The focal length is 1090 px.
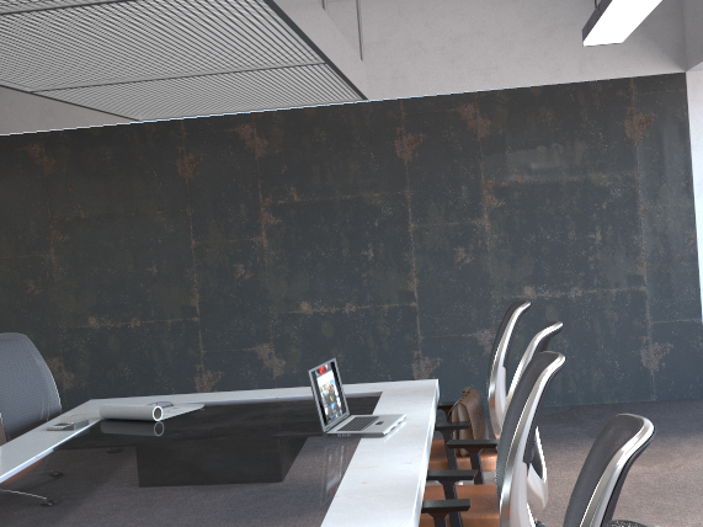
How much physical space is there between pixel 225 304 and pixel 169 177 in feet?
3.75

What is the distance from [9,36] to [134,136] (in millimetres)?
5477

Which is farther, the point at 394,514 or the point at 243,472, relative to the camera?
the point at 243,472

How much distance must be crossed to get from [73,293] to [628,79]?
4818 mm

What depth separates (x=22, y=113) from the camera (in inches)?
356

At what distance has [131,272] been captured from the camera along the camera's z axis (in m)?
9.02

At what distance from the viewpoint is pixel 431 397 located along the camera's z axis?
17.1ft

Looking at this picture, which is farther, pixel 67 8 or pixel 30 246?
pixel 30 246

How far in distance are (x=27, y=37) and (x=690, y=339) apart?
6.36m

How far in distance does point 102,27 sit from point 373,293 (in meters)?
5.48

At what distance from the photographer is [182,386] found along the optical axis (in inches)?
355

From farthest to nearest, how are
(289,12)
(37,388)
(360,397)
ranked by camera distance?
1. (37,388)
2. (360,397)
3. (289,12)

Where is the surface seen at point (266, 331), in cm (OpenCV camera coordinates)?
(-70, 56, 892)

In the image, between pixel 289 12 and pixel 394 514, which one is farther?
pixel 289 12

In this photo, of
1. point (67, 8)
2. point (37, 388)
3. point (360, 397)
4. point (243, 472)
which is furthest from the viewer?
point (37, 388)

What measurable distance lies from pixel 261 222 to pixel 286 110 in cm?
93

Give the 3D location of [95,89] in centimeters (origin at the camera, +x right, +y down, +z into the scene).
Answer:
(-118, -80, 500)

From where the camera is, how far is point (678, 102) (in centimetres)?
848

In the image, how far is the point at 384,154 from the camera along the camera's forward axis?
8.75 metres

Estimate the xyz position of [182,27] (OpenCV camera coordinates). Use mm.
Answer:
(-564, -788, 3633)

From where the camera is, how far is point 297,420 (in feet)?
16.1

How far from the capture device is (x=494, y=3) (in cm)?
859

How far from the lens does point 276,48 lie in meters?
4.24
